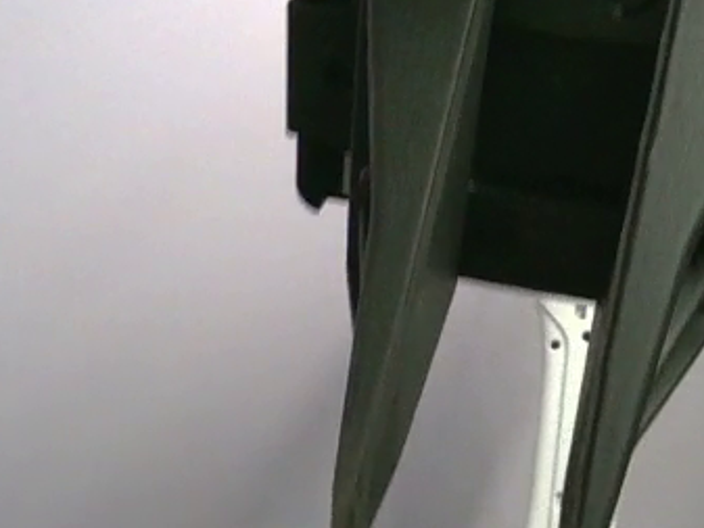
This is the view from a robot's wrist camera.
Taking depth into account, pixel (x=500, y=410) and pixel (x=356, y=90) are 65.5 centimetres apart.
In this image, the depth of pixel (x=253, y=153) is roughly 77.1 centimetres.
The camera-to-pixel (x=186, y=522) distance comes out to 80.7 centimetres.
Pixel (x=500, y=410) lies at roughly 77.8 centimetres from the camera.
